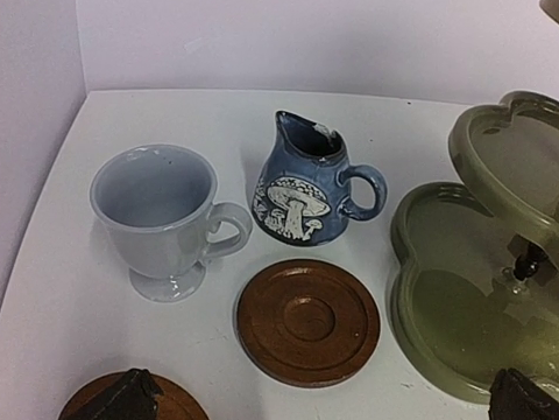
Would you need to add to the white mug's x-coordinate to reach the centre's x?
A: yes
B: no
A
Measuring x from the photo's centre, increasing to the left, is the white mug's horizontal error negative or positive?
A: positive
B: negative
A
